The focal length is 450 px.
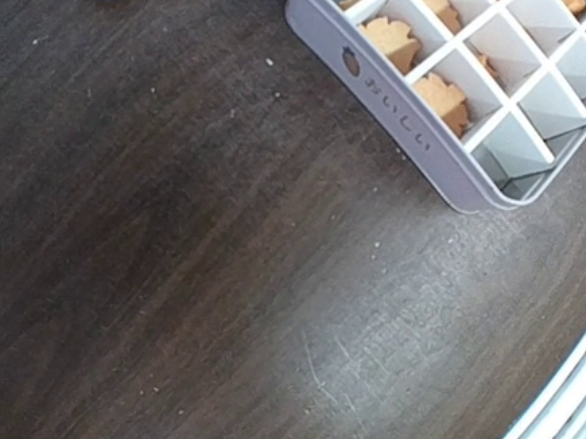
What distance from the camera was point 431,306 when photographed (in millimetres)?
268

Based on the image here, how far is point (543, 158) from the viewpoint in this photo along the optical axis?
8.92 inches

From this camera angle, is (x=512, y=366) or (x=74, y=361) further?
(x=512, y=366)

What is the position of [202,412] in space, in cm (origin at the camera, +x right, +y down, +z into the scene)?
(-5.3, 11.4, 24.7)

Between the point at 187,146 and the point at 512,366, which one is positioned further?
the point at 512,366

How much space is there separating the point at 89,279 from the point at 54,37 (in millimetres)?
156

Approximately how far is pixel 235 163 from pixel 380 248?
0.322 feet

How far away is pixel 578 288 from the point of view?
284 mm

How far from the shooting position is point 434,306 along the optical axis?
0.268 metres

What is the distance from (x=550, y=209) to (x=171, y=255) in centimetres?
25.2

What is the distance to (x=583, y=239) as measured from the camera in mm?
286

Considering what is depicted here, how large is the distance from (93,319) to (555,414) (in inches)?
12.83

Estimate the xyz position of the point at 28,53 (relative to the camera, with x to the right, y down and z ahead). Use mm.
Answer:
(-167, -109, 243)

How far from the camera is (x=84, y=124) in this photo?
246 mm

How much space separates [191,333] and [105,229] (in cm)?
7.8

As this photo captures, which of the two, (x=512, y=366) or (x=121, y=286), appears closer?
(x=121, y=286)

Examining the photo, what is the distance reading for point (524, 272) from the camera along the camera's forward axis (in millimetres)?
278

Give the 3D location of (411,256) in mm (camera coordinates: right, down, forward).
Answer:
(72, 22, 267)

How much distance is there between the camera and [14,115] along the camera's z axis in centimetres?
24.1

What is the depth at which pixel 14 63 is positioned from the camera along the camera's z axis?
0.242 metres

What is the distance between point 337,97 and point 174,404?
207 millimetres
